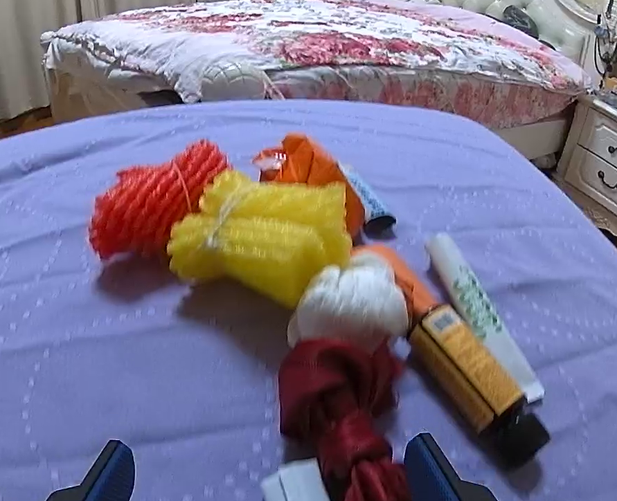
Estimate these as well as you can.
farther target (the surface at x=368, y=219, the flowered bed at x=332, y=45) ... The flowered bed at x=332, y=45
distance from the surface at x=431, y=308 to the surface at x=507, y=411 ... 5.1 cm
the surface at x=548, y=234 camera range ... 26.9 cm
